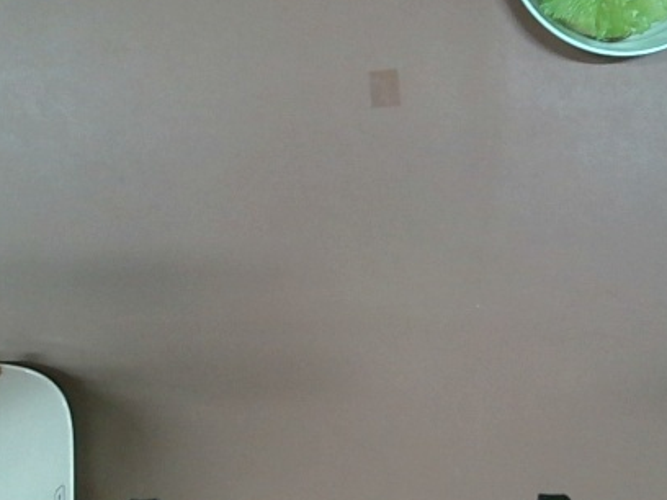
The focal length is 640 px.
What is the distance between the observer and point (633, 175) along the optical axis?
1.698 ft

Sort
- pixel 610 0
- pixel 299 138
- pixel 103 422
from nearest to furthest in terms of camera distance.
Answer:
pixel 610 0 < pixel 299 138 < pixel 103 422

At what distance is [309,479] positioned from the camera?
578 millimetres

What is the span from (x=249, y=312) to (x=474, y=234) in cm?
20.8

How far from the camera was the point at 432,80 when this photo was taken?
20.69 inches

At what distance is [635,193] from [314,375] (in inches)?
12.58

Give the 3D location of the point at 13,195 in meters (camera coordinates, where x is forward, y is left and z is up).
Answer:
(0.573, 0.274, 0.047)

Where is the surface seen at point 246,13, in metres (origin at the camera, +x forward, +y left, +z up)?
(0.535, 0.071, 0.194)

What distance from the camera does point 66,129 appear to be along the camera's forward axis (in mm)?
561

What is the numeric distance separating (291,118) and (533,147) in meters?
0.205

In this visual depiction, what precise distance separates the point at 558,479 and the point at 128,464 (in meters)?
0.395

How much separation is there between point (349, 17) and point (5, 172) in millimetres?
322

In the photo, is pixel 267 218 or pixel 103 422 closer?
pixel 267 218

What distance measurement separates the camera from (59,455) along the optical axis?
0.563 meters

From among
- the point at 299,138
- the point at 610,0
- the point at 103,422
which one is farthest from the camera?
the point at 103,422

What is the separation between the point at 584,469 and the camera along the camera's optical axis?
0.551 metres

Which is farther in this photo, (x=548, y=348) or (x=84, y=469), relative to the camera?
(x=84, y=469)

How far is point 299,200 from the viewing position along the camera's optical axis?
547 millimetres

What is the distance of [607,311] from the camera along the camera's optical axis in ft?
1.747

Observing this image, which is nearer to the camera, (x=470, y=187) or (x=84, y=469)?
(x=470, y=187)

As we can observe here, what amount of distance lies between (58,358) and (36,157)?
7.00 inches

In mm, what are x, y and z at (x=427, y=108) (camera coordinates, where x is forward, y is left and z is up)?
(528, -79, 118)

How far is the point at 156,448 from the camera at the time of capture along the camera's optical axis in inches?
23.20
